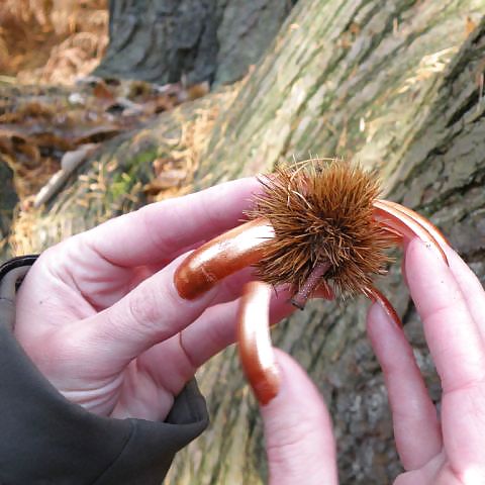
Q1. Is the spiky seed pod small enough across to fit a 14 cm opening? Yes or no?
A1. yes

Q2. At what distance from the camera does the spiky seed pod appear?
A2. 26.2 cm

